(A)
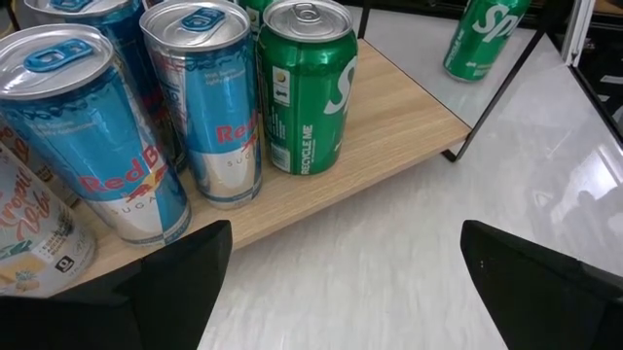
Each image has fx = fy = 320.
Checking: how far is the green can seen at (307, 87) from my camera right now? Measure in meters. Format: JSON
{"answer_m": 0.191}

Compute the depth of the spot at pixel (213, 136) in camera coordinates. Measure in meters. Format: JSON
{"answer_m": 0.184}

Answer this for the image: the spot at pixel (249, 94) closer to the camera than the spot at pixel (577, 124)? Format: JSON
{"answer": true}

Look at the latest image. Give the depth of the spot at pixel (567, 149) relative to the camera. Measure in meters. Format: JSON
{"answer_m": 0.377}

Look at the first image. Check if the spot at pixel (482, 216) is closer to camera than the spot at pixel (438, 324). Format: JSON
{"answer": false}

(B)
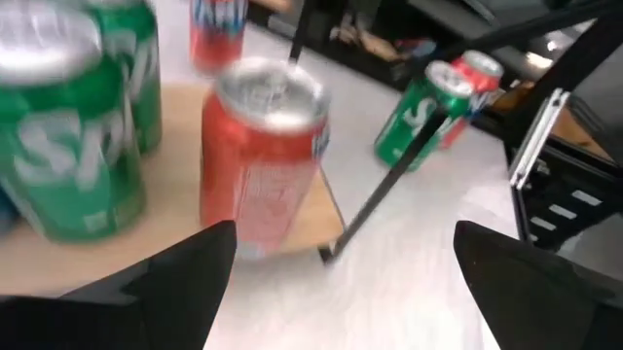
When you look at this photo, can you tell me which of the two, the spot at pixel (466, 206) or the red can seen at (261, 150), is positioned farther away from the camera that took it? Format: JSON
{"answer": "spot at pixel (466, 206)"}

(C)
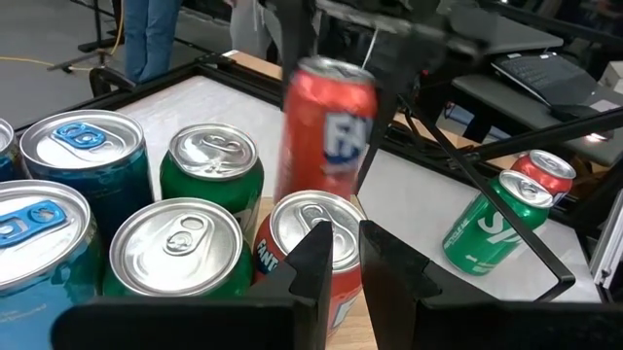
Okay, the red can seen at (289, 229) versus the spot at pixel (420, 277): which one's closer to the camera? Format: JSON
{"answer": "spot at pixel (420, 277)"}

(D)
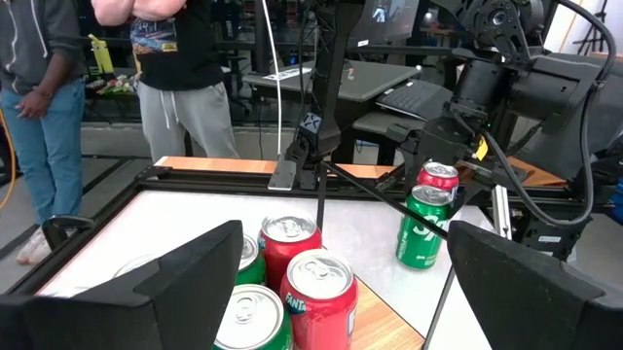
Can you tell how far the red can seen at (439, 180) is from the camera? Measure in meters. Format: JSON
{"answer_m": 0.450}

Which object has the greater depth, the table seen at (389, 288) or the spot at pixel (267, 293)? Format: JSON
{"answer": "table seen at (389, 288)"}

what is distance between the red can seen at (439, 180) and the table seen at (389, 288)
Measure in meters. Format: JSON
{"answer_m": 0.172}

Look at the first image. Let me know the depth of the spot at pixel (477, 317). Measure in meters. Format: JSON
{"answer_m": 0.250}

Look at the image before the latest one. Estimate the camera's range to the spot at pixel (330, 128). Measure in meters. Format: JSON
{"answer_m": 0.198}

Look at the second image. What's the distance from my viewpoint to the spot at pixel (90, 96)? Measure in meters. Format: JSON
{"answer_m": 0.127}

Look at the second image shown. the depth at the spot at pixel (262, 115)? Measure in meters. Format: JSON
{"answer_m": 0.134}

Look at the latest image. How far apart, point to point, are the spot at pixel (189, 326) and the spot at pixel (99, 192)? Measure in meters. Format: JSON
{"answer_m": 2.614}

